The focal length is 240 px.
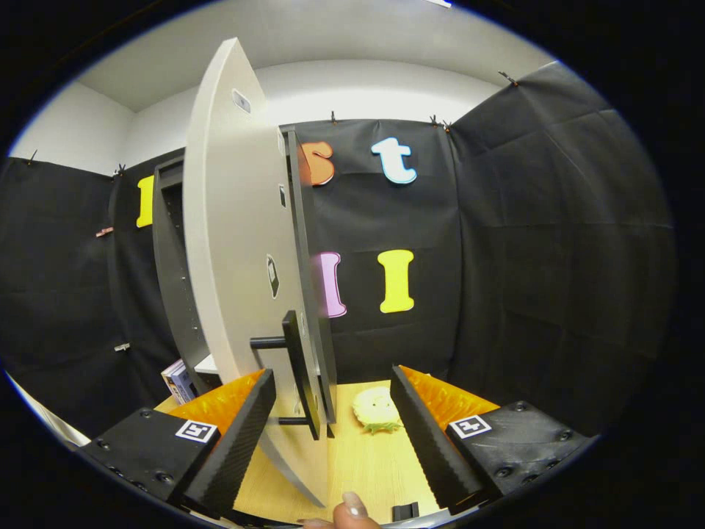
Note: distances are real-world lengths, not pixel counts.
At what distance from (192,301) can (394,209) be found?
0.82m

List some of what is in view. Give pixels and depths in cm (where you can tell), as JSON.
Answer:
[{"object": "wooden table", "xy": [374, 470]}, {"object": "black bar handle", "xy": [296, 367]}, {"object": "fluffy yellow-white shoe", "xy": [377, 410], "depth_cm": 58.8}, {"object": "shoe cabinet", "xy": [171, 272], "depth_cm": 48.5}, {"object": "small colourful box", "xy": [178, 380], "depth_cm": 54.1}]

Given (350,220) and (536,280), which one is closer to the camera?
(536,280)

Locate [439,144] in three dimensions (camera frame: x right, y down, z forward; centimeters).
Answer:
(42.3, -65.3, 95.7)

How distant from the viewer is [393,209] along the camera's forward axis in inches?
37.11

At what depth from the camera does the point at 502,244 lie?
0.80m

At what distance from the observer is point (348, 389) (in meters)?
0.82

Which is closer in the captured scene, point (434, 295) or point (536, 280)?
point (536, 280)

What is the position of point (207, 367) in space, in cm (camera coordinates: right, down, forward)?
(-37.5, 30.9, 49.1)

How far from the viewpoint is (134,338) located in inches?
30.47

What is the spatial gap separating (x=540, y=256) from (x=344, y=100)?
1.14m

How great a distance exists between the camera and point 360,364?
96.1cm

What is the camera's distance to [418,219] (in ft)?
3.14

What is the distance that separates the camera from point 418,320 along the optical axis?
0.98m

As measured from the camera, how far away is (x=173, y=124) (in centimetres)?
79.6

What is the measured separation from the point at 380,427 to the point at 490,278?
75.1 cm

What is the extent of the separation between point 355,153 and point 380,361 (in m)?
1.02
